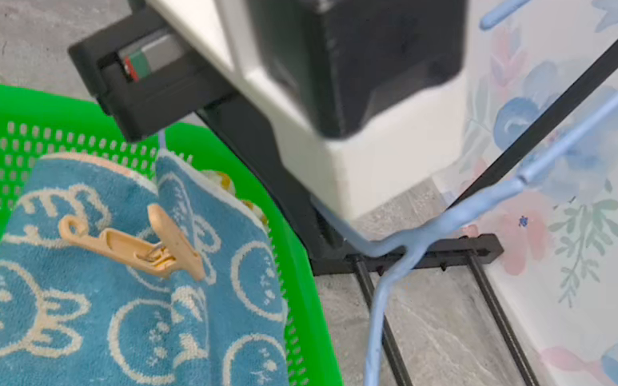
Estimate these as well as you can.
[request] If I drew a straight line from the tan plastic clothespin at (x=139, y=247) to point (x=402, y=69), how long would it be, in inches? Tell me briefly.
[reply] The distance from the tan plastic clothespin at (x=139, y=247) to point (x=402, y=69) is 7.8in.
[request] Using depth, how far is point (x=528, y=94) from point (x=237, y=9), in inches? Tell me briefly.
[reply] The estimated distance from point (x=237, y=9) to point (x=528, y=94) is 25.3in.
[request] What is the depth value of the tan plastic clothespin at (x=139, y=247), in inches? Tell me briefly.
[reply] Looking through the camera, the tan plastic clothespin at (x=139, y=247) is about 10.3in away.
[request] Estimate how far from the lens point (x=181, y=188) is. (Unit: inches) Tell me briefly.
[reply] Looking through the camera, point (x=181, y=188) is about 11.6in away.
